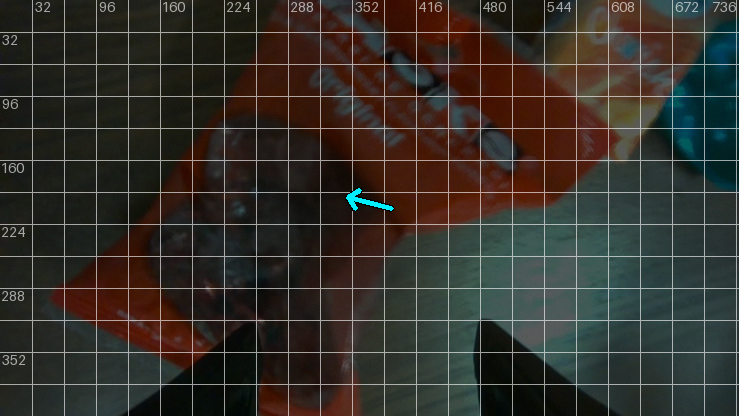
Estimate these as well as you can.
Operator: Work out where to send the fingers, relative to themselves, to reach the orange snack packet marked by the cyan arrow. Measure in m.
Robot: 0.006 to the left / 0.027 up / 0.029 forward
